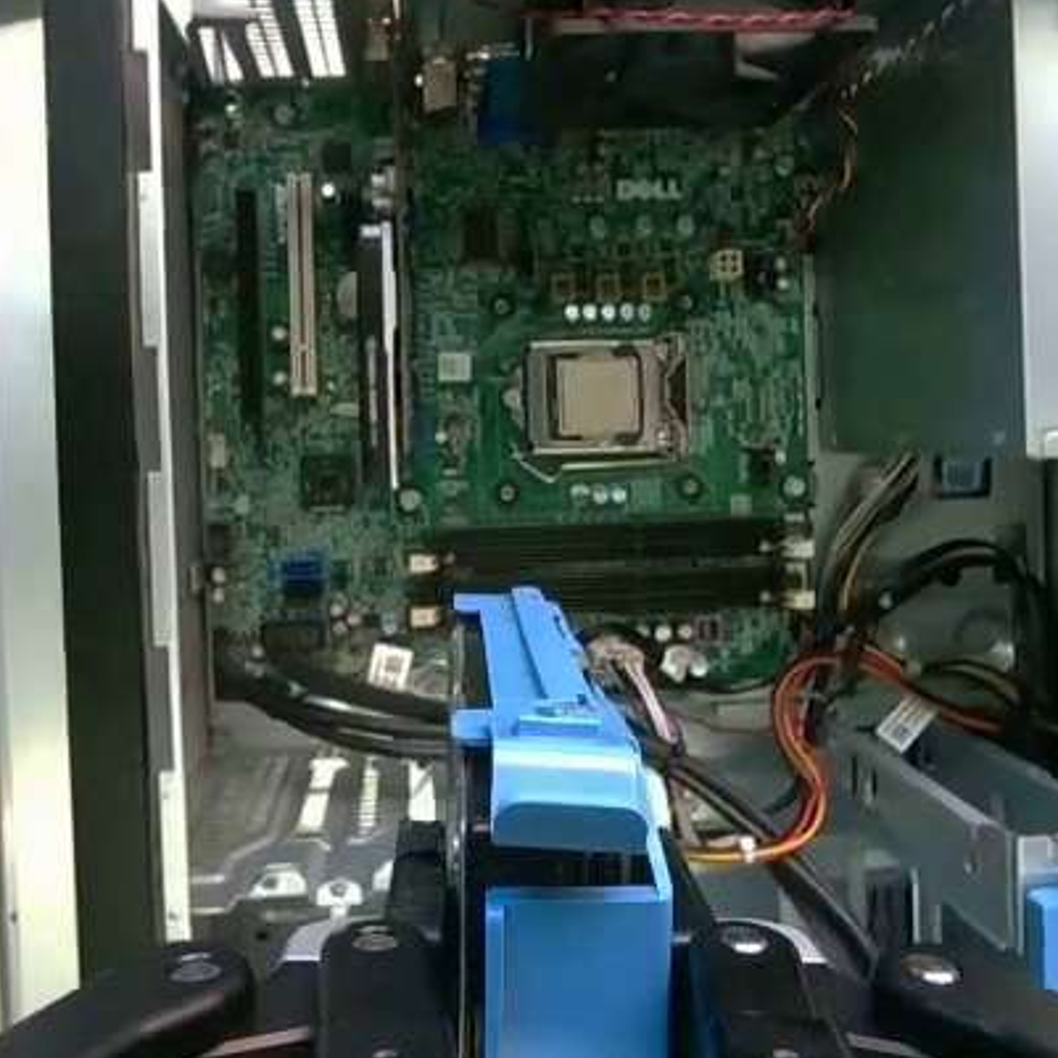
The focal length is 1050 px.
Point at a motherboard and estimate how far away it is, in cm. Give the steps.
Position in the image: (505, 360)
Edge pixels: (204, 373), (808, 373)
Size in pixels = 808 − 204 = 604 px
Real size ≈ 24.4 cm
Distance from the camera = focal length × real size / size in pixels = 1050 × 24.4 / 604 = 42.4 cm
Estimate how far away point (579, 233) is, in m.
0.421
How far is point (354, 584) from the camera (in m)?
0.415
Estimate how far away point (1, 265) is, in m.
0.425
